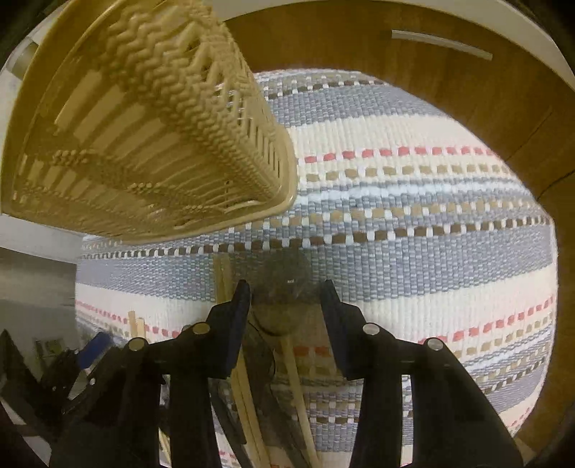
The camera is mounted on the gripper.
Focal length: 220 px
Question: Which one is less deep in the scene, the spot at pixel (400,295) or the spot at pixel (249,247)? Answer in a sentence.
Answer: Of the spot at pixel (400,295) and the spot at pixel (249,247), nearest the camera position is the spot at pixel (400,295).

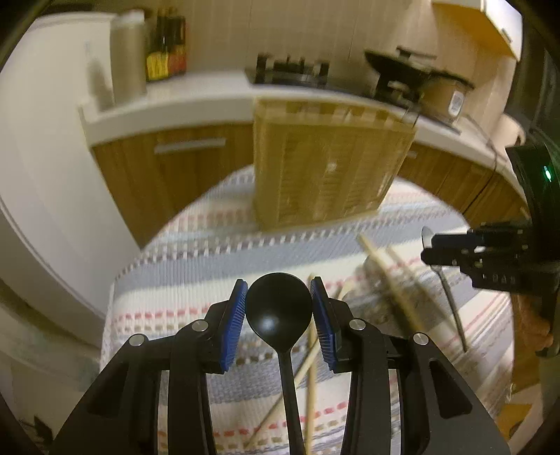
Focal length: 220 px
Question: Which one is less deep in the scene, the spot at pixel (321,360) or the spot at pixel (374,399)? Answer in a sentence.
Answer: Of the spot at pixel (321,360) and the spot at pixel (374,399), nearest the camera position is the spot at pixel (374,399).

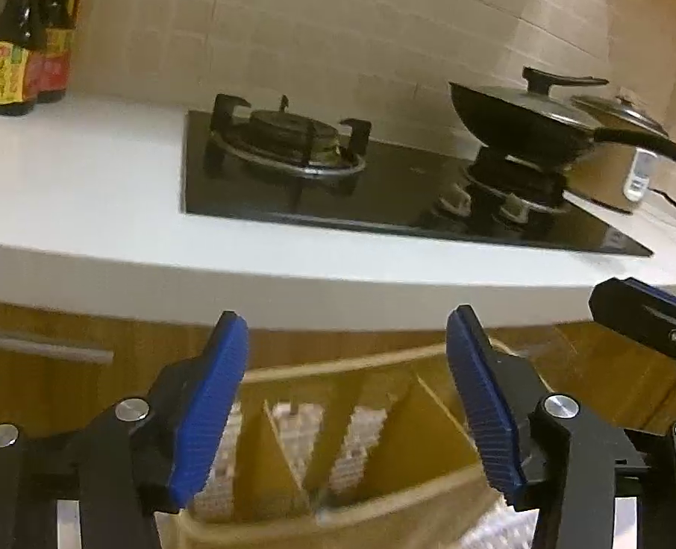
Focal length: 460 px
Question: Which one is less deep in the scene, the spot at pixel (507,24) or the spot at pixel (63,449)? Answer in a sentence.
Answer: Of the spot at pixel (507,24) and the spot at pixel (63,449), nearest the camera position is the spot at pixel (63,449).

